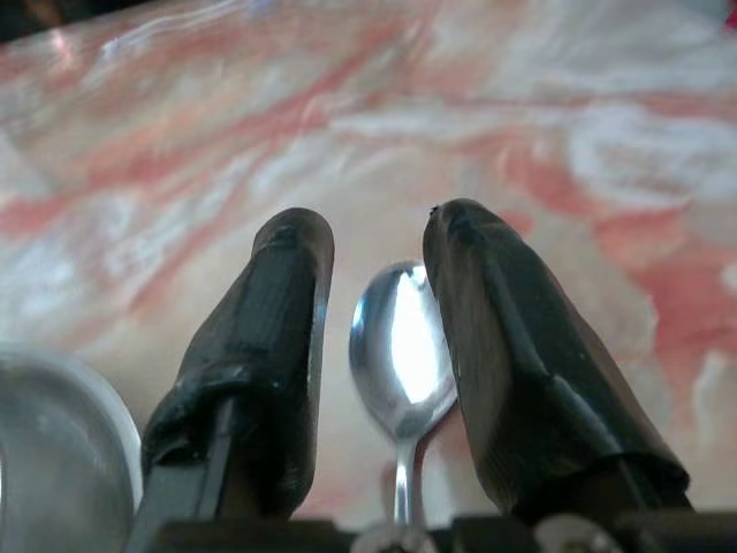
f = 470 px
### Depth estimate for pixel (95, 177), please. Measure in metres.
0.343 m

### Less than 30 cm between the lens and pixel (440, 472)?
Yes

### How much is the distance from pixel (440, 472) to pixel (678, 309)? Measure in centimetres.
10.2 cm

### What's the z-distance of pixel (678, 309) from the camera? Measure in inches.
6.3 in

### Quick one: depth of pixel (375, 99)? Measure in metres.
0.324 m

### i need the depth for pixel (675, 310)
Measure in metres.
0.159 m

